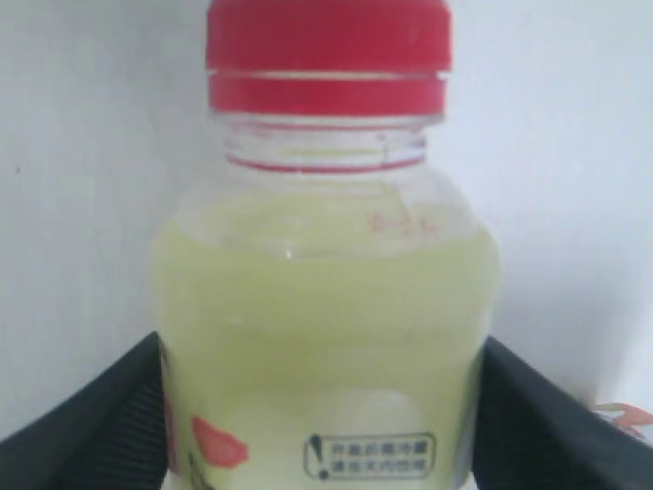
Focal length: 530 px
Query: How far back from the lens is pixel 56,41? Measure in centimeters.
Result: 15.0 cm.
Query: Measure the straight-line distance from pixel 165,135 to pixel 151,111. Measure in centimeters.
Result: 0.8 cm.
Query: Can you tell how far pixel 151,111 is from the camera? Measure in centimeters.
Result: 16.7 cm.
Query: How far away from the viewer does pixel 137,19 sit? Measure in centimeters.
Result: 15.8 cm.
Query: which is deeper pixel 5,154 or pixel 506,108
Result: Pixel 506,108.
Query: Guess how far pixel 146,45 is from the lens. Measure in centimeters.
Result: 16.2 cm.
Query: the depth at pixel 165,135? Measure in centimeters.
Result: 17.1 cm.
Query: In the actual world, pixel 137,19 is how far from pixel 56,41? Measure in centimeters.
Result: 2.4 cm.
